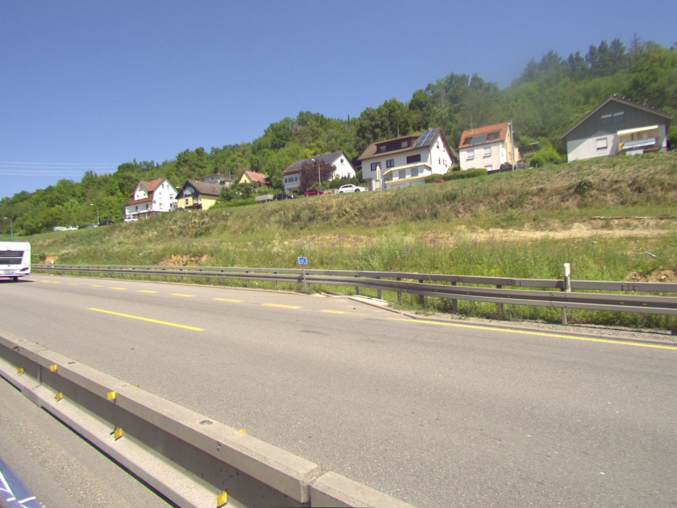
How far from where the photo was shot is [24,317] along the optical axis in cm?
1078

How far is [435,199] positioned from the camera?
4374 centimetres

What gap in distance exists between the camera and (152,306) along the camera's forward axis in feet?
43.0

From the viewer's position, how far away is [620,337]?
7.26 m

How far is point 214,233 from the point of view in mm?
57779

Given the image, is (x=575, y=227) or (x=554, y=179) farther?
(x=554, y=179)

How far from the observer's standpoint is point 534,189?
38.6m

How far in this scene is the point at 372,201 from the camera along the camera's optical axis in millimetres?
49444

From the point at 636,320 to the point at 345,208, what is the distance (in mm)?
42859

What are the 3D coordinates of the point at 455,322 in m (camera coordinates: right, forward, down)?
(2.51, 9.10, 1.42)

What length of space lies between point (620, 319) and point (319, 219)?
4213 cm

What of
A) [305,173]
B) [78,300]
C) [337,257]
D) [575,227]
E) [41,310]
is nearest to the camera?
[41,310]

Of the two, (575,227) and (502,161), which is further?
(502,161)

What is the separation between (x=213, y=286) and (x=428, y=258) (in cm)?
1062

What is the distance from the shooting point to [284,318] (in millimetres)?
10022

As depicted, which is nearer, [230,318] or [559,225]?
[230,318]

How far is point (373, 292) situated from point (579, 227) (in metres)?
24.2

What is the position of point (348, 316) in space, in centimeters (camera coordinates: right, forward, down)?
(24, 1020, 147)

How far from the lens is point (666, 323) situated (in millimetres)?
7755

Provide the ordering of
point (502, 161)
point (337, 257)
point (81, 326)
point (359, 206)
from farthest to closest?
point (502, 161), point (359, 206), point (337, 257), point (81, 326)

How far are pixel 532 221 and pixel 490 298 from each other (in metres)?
28.5

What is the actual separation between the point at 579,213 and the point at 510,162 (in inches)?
1300

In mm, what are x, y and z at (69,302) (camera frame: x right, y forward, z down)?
(-9430, 14563, 1653)
